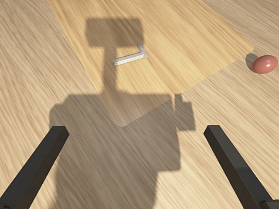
Q1. Distance between point 115,44 and the hex key at 132,57 please
(a) 2.5 inches (b) 1.6 inches
A1. (b)

Q2. How far are point 254,67 and the ball at 264,64 from each other?
A2. 0.5 inches

Q3. I'd like to know the distance between point 247,24 and point 201,49.
(a) 4.4 inches (b) 2.5 inches
A3. (a)

